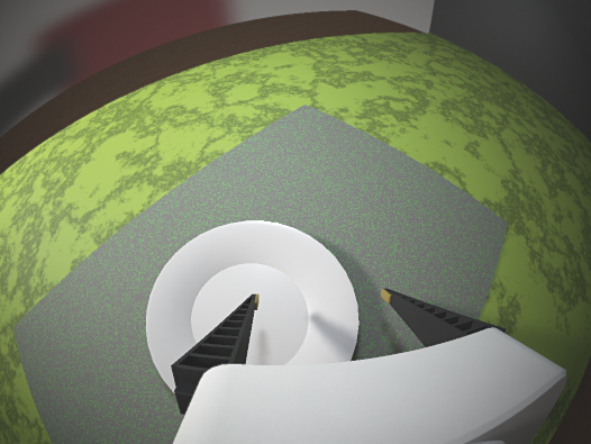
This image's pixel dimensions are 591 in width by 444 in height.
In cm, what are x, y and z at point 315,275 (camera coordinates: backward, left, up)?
(-19.5, -1.6, -4.3)

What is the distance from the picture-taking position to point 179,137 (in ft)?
1.045

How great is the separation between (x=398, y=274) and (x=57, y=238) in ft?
1.295

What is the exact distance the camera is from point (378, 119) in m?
0.336

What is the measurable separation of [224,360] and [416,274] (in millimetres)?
183

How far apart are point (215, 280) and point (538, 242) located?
0.379 metres

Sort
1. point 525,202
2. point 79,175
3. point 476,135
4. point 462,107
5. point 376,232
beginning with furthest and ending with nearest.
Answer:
point 462,107 > point 476,135 > point 79,175 > point 525,202 > point 376,232

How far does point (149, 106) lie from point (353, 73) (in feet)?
1.322

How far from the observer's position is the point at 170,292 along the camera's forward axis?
183 millimetres

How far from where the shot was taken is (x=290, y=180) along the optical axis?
0.265 m

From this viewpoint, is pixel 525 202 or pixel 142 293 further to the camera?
pixel 525 202

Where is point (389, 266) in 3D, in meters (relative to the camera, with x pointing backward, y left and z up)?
(-0.210, -0.083, -0.040)

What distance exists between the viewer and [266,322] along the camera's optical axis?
0.594ft

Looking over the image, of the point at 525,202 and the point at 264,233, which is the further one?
the point at 525,202

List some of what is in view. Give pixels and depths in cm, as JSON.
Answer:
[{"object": "plate", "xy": [266, 266], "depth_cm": 20.7}]

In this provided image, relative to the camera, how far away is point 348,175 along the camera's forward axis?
269mm

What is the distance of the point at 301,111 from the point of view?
34.1cm

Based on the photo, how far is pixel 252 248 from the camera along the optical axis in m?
0.210
